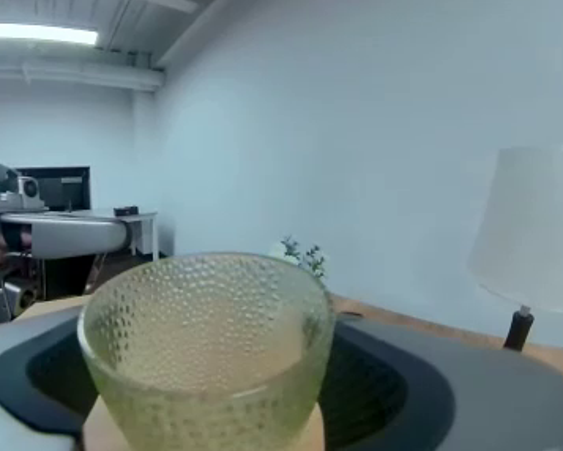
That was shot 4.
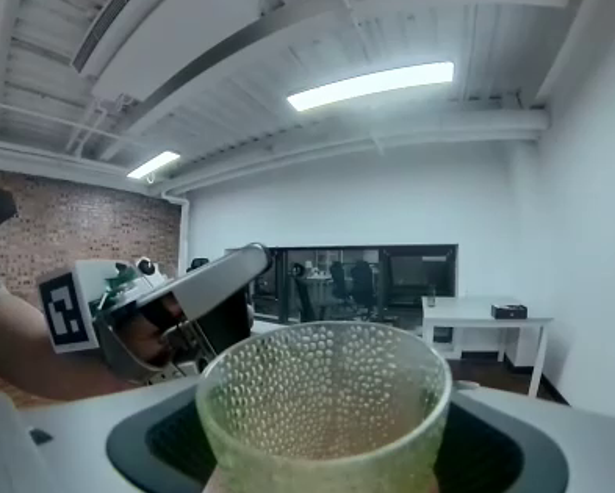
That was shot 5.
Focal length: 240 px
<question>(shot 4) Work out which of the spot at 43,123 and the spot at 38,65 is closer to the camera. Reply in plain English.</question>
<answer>Looking at the spot at 43,123 and the spot at 38,65, the camera sits closer to the spot at 38,65.</answer>
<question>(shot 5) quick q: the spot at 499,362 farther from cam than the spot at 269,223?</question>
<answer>Nope</answer>
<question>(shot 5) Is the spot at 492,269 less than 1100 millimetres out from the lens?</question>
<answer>Nope</answer>
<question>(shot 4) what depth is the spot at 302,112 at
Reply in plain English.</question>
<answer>In camera coordinates, the spot at 302,112 has a depth of 1021 millimetres.</answer>
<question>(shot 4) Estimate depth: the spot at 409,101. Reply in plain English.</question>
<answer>The spot at 409,101 lies at roughly 743 millimetres from the camera.</answer>
